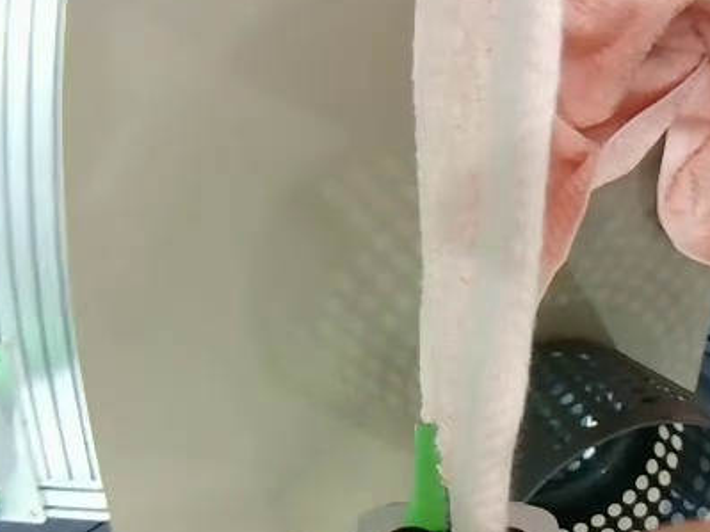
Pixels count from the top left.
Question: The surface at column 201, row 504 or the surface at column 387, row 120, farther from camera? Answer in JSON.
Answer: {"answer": "surface at column 201, row 504"}

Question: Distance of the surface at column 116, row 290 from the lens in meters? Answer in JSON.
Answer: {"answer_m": 0.514}

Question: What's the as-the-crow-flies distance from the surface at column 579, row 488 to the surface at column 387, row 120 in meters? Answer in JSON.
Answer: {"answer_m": 0.412}

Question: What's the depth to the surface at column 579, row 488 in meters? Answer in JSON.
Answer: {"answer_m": 0.603}

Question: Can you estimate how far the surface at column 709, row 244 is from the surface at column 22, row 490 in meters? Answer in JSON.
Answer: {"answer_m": 0.817}

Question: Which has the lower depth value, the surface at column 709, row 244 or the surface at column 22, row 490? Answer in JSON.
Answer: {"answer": "surface at column 709, row 244"}

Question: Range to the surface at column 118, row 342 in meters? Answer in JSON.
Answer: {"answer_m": 0.525}

